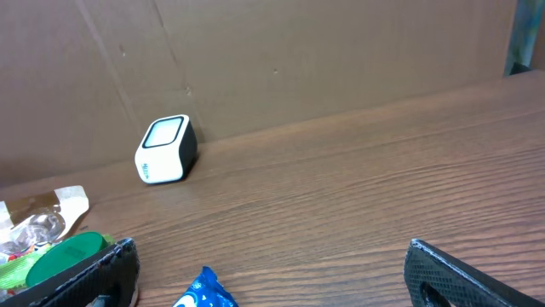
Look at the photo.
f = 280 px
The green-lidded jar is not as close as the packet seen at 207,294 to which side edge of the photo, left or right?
right
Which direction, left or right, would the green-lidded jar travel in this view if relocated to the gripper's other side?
right
